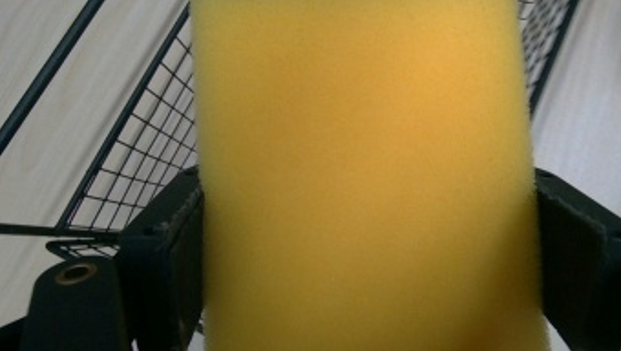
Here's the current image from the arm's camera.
What's the 3D distance the point at [110, 136] to the point at [393, 342]? Reply in plain English.
138 millimeters
Find the depth of the point at [110, 136]. Reply in plain English.
The point at [110, 136] sits about 162 millimeters away.
what is distance between the point at [267, 85] and the yellow sponge at pixel [360, 167]
Reply in plain English.
I'd say 23 millimeters.
Depth estimate for the yellow sponge at pixel [360, 167], please. Reply in plain English.
About 73 millimeters.
Estimate the camera's range to the point at [400, 287]. Reply in plain English.
About 75 millimeters from the camera.
Compute the depth of the point at [393, 342] in camera coordinates. Reply in plain English.
Looks like 76 millimeters.
